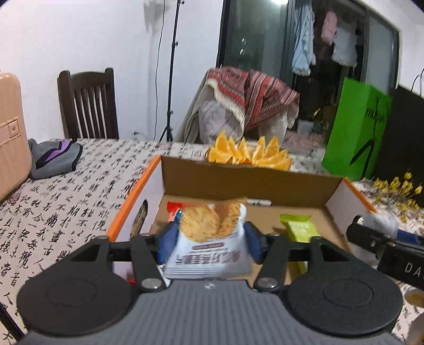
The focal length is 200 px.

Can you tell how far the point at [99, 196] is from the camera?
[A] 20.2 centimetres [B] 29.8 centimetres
B
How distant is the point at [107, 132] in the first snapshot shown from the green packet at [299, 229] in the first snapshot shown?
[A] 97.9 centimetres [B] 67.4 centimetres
A
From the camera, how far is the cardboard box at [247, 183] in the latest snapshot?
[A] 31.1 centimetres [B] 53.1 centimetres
A
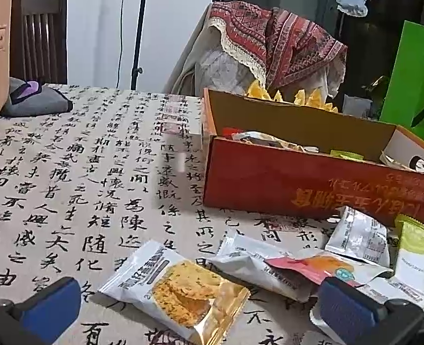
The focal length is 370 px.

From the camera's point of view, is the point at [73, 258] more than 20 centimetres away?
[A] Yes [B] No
A
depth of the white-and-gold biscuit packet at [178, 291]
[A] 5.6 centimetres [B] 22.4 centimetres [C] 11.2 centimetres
B
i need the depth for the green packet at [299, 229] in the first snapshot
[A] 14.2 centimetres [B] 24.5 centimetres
B
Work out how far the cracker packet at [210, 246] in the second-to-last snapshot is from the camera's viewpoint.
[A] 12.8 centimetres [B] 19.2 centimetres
A
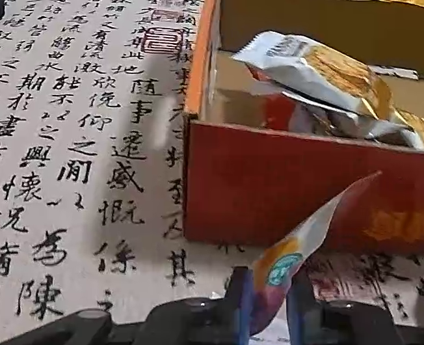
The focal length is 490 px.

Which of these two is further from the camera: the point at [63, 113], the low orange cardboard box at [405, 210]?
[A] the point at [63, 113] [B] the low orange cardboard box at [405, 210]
A
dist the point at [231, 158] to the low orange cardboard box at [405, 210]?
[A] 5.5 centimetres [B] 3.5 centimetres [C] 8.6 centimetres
C
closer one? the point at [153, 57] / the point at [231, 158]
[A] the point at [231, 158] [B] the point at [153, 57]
A
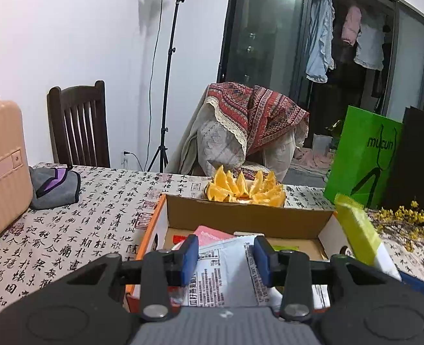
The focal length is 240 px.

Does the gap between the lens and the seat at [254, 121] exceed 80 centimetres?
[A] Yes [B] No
A
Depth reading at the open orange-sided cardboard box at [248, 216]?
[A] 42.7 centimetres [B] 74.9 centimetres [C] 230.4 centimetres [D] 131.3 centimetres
A
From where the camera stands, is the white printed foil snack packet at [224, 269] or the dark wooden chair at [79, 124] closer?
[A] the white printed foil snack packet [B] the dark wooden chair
A
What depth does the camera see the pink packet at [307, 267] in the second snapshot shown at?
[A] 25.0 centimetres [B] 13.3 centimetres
A
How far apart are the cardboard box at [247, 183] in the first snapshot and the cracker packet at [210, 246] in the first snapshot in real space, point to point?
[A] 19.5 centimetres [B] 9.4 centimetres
A
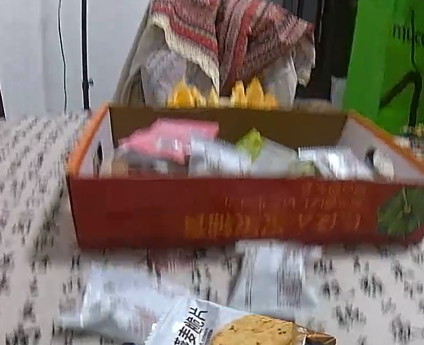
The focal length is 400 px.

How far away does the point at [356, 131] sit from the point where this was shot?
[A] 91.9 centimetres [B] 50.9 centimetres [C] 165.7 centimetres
B
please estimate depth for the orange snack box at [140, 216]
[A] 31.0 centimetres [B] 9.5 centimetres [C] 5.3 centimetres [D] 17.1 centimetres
A
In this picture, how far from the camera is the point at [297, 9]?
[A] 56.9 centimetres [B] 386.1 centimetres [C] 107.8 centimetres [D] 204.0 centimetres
D
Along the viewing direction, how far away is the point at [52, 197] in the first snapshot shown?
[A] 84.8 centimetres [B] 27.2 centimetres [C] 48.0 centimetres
B
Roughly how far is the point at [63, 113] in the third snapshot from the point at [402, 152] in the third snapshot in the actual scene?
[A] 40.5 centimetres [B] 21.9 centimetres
B
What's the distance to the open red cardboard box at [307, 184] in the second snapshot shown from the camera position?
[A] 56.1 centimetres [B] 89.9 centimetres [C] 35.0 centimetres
C
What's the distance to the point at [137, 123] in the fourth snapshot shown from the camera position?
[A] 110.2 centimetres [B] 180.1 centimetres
B
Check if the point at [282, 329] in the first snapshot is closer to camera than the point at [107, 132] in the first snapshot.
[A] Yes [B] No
A
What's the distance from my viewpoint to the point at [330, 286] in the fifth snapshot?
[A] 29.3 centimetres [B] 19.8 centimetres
A
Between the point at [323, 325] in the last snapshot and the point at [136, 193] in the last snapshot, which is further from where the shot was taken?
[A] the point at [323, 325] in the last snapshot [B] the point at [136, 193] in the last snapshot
B
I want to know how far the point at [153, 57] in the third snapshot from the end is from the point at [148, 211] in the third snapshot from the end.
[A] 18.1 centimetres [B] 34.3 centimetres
A
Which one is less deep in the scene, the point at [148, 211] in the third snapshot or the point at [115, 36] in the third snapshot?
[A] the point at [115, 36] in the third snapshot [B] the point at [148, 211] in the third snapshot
B
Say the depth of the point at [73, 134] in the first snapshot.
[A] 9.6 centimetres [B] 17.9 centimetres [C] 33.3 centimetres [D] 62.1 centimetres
D
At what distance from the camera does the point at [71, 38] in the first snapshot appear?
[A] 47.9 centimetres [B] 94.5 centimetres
A
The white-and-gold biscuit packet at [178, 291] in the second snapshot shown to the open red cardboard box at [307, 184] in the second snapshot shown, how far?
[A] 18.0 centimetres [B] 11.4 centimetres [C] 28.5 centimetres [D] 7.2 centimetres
A
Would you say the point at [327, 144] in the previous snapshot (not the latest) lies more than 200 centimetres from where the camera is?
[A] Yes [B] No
A
